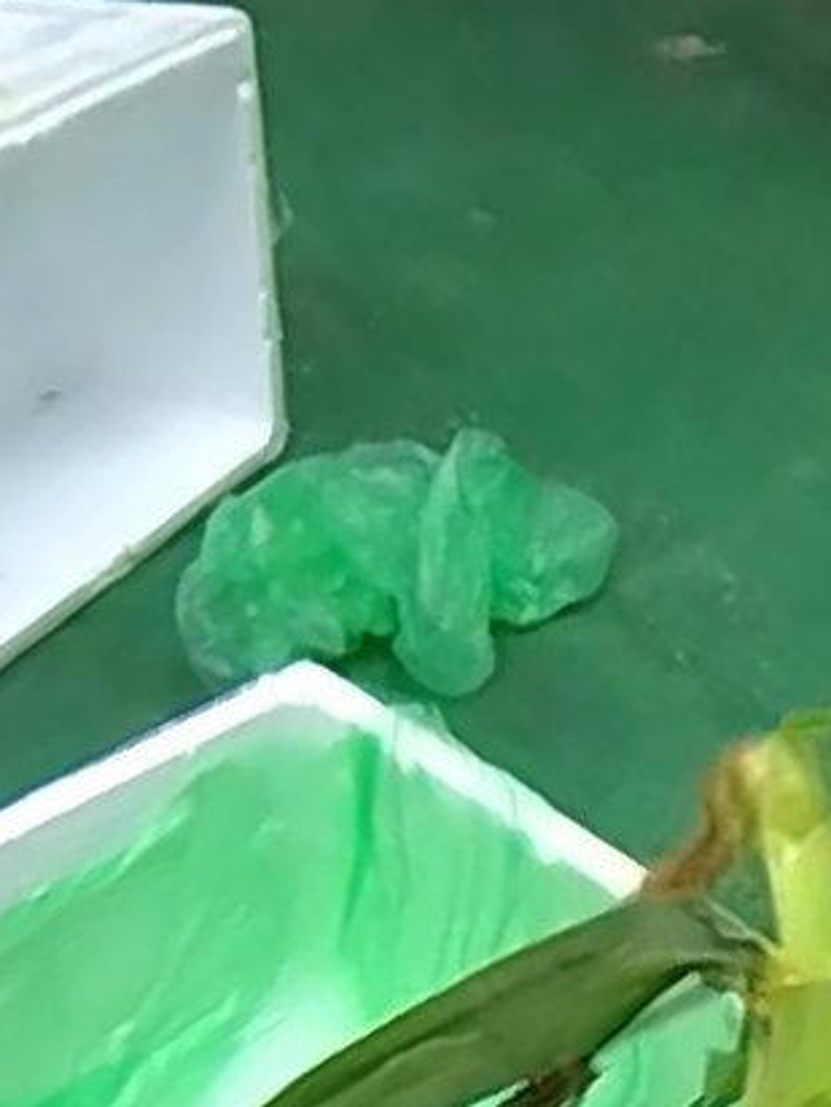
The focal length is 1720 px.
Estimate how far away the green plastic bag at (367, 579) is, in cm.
148.9
